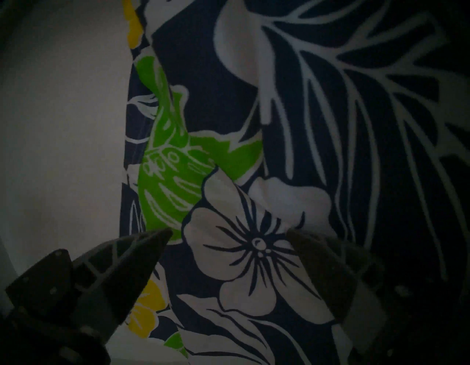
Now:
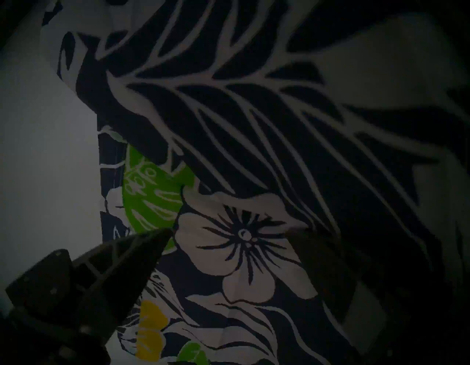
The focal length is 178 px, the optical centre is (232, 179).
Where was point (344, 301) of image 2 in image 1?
on the gripper
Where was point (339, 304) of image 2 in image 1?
on the gripper
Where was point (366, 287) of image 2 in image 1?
on the gripper
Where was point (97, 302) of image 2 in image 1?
on the gripper
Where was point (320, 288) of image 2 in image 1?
on the gripper
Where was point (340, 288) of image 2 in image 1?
on the gripper
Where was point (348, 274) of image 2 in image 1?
on the gripper
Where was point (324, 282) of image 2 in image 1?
on the gripper
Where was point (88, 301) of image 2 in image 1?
on the gripper
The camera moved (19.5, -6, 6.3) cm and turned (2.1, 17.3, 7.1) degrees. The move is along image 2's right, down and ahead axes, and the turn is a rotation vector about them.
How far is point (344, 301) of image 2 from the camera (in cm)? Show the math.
In image 1: it moves with the camera, so can't triangulate
Estimated depth ≈ 6.0 cm
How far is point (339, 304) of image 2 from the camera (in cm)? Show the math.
In image 1: it moves with the camera, so can't triangulate
Estimated depth ≈ 6.2 cm
